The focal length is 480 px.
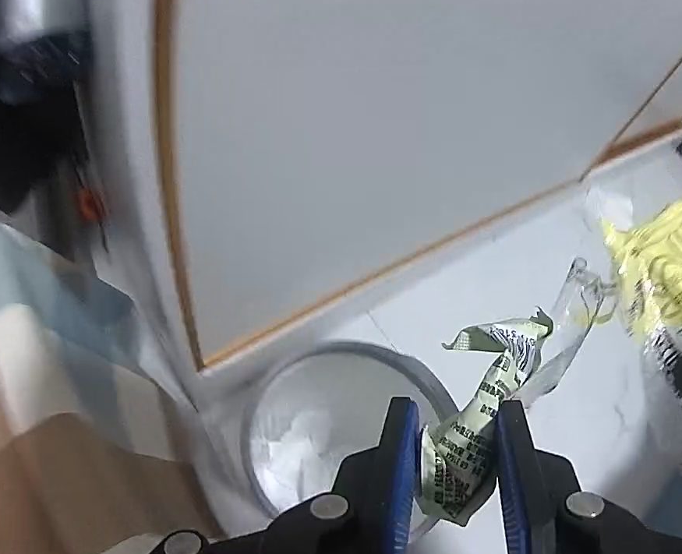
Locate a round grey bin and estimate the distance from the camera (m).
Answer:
[267,390], 0.423 m

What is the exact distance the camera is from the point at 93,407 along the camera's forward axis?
24.2 centimetres

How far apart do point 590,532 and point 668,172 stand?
58.68 inches

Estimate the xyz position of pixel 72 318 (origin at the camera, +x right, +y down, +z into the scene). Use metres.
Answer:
(-0.171, 0.023, 0.267)

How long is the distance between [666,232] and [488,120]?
0.333 metres

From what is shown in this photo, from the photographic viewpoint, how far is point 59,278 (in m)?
0.277

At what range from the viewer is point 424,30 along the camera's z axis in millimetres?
283

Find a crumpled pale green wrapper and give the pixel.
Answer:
(485, 390)

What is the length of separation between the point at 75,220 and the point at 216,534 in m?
0.594

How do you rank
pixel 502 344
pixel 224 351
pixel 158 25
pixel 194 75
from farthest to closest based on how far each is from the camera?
pixel 224 351 → pixel 194 75 → pixel 158 25 → pixel 502 344

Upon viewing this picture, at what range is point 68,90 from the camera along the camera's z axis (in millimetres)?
330

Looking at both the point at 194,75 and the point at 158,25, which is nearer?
the point at 158,25

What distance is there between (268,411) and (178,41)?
34.1 cm

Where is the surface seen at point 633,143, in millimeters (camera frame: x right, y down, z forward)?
(686, -336, 967)

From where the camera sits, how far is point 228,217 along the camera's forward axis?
0.340 metres

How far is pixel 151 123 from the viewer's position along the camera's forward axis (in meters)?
0.225

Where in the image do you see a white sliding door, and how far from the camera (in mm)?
(415,40), 288 mm

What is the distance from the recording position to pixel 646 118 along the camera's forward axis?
812 mm

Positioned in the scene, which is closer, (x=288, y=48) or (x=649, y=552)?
(x=649, y=552)

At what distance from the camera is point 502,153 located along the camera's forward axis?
53.7 centimetres
